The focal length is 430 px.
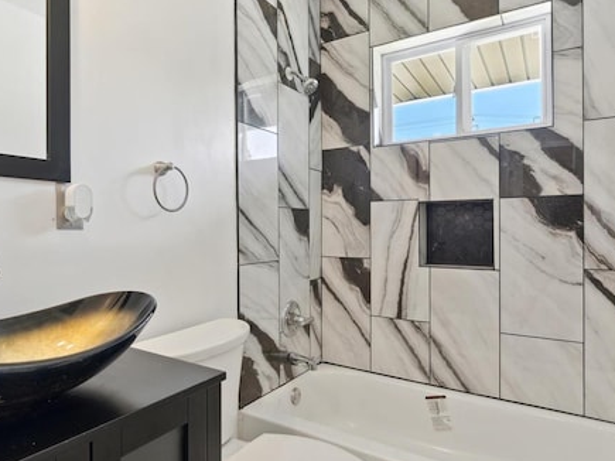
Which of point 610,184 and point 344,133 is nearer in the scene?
point 610,184

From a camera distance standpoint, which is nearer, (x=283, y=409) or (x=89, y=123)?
(x=89, y=123)

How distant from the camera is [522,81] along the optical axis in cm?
225

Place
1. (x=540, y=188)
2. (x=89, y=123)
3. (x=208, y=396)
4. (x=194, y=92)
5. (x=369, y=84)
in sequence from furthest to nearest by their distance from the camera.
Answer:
(x=369, y=84)
(x=540, y=188)
(x=194, y=92)
(x=89, y=123)
(x=208, y=396)

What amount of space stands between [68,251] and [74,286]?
0.36 ft

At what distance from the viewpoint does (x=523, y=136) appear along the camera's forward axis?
7.05 ft

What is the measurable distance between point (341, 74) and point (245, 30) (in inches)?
31.2

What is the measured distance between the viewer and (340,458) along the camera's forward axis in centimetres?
149

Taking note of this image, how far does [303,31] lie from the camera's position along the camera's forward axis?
2.52 metres

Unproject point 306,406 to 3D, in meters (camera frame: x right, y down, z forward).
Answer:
(-0.01, 0.95, 2.35)

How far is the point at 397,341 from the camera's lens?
97.4 inches

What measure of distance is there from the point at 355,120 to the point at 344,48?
1.50ft

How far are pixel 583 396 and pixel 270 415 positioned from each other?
142cm

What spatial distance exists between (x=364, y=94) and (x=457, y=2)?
652 millimetres

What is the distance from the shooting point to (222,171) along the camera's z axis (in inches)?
74.1

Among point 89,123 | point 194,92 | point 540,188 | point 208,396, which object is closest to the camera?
point 208,396

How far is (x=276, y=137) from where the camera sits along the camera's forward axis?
226cm

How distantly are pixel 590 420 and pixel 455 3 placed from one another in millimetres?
2116

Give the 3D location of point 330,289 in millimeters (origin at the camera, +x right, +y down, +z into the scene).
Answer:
(132, 363, 2694)

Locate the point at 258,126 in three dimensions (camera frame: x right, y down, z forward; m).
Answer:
(-0.25, -0.52, 2.13)

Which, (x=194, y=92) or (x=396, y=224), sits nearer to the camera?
(x=194, y=92)

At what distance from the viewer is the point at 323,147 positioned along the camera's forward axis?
2.71m

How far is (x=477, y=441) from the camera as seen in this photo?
2.18 m
